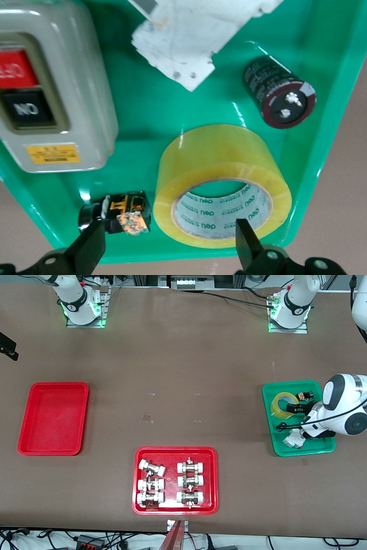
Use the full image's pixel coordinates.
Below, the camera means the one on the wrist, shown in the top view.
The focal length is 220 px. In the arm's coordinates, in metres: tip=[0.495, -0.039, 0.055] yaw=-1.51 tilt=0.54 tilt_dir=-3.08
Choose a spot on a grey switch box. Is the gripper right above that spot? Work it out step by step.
Grey switch box: pixel (48, 109)
Going straight down, the gripper lands at: (172, 208)
Gap right in the image ~ -0.063 m
Gap up in the image ~ 0.091 m
Image right, in the arm's axes = (cos(yaw), sin(yaw)) = (cos(-1.51), sin(-1.51)) = (0.061, -0.998)
Image up, in the arm's axes = (-sin(yaw), cos(yaw)) = (0.998, 0.061)
Move = gap right * image right + gap up * image up = -0.063 * (0.061, -0.998) + 0.091 * (0.998, 0.061) = (0.087, 0.068) m
New position = tip + move = (0.495, -0.039) + (0.087, 0.068) = (0.582, 0.029) m
Length of the move = sqrt(0.087**2 + 0.068**2) = 0.110 m
Lined up (within 0.02 m)? 0.110 >= 0.02, so no
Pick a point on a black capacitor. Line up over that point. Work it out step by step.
Black capacitor: pixel (278, 100)
Going straight down, the gripper lands at: (172, 208)
Gap right in the image ~ 0.063 m
Gap up in the image ~ 0.093 m
Image right, in the arm's axes = (cos(yaw), sin(yaw)) = (cos(-1.51), sin(-1.51)) = (0.061, -0.998)
Image up, in the arm's axes = (-sin(yaw), cos(yaw)) = (0.998, 0.061)
Move = gap right * image right + gap up * image up = 0.063 * (0.061, -0.998) + 0.093 * (0.998, 0.061) = (0.097, -0.057) m
New position = tip + move = (0.495, -0.039) + (0.097, -0.057) = (0.592, -0.096) m
Length of the move = sqrt(0.097**2 + (-0.057)**2) = 0.113 m
Lined up already (within 0.02 m)? 0.113 >= 0.02, so no
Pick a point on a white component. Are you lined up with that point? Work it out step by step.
White component: pixel (183, 40)
Going straight down, the gripper lands at: (172, 208)
Gap right in the image ~ 0.012 m
Gap up in the image ~ 0.121 m
Image right, in the arm's axes = (cos(yaw), sin(yaw)) = (cos(-1.51), sin(-1.51)) = (0.061, -0.998)
Image up, in the arm's axes = (-sin(yaw), cos(yaw)) = (0.998, 0.061)
Move = gap right * image right + gap up * image up = 0.012 * (0.061, -0.998) + 0.121 * (0.998, 0.061) = (0.121, -0.005) m
New position = tip + move = (0.495, -0.039) + (0.121, -0.005) = (0.616, -0.044) m
Length of the move = sqrt(0.121**2 + (-0.005)**2) = 0.121 m
Lined up (within 0.02 m)? 0.121 >= 0.02, so no
